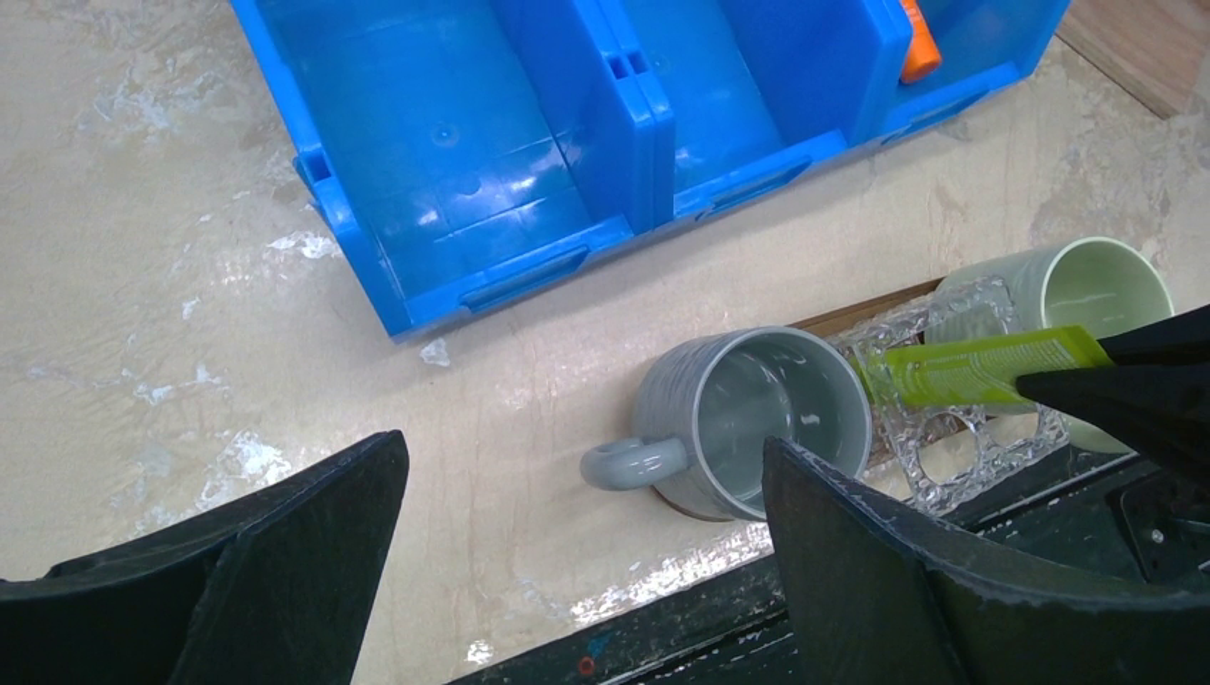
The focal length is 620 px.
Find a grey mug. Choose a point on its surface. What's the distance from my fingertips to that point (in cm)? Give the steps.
Where the fingertips would meet: pixel (582, 447), depth ~ 14.8 cm
Grey mug: pixel (745, 386), depth ~ 36.2 cm
Ahead = object depth - fingertip depth = 36.2 - 14.8 = 21.4 cm
Right of the fingertips ~ 8.5 cm
Down from the fingertips ~ -0.1 cm
Straight-line distance = sqrt(ahead**2 + right**2 + down**2) = sqrt(21.4**2 + 8.5**2 + (-0.1)**2) = 23.0 cm
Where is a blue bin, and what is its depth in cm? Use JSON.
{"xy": [522, 129], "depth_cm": 39.0}
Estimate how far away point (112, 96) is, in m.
0.342
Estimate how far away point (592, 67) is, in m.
0.300
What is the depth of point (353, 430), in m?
0.346
